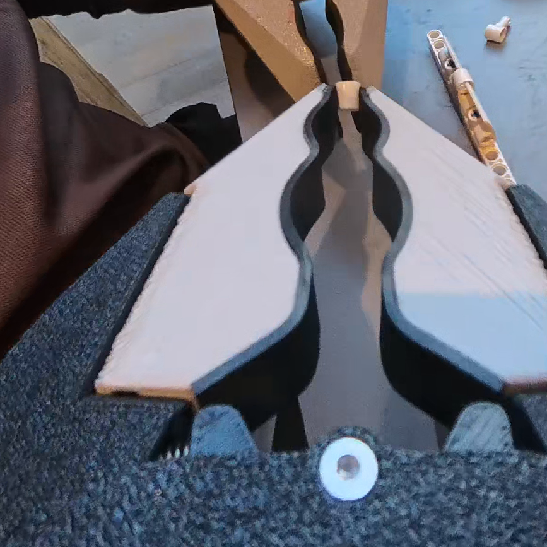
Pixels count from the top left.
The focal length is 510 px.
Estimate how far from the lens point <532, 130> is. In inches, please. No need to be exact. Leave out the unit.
8
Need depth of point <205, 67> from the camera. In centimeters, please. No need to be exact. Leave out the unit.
142
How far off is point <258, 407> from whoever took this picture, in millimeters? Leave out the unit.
78
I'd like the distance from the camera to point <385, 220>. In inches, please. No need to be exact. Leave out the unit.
4
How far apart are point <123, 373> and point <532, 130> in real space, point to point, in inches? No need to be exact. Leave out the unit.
7
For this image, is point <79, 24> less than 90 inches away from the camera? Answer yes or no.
Yes.
